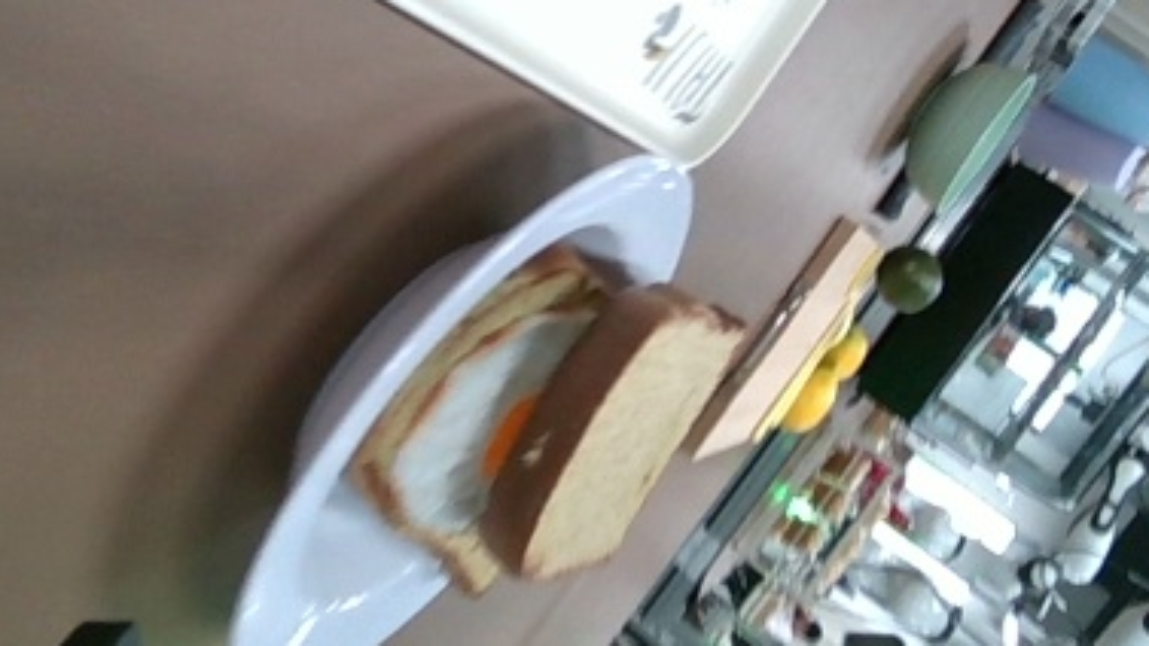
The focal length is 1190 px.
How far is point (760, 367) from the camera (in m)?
0.971
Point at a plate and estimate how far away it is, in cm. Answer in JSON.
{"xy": [315, 614], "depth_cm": 39.3}
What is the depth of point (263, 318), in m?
0.300
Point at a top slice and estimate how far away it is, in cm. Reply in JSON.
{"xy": [620, 431], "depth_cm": 39.6}
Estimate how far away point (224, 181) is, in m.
0.253
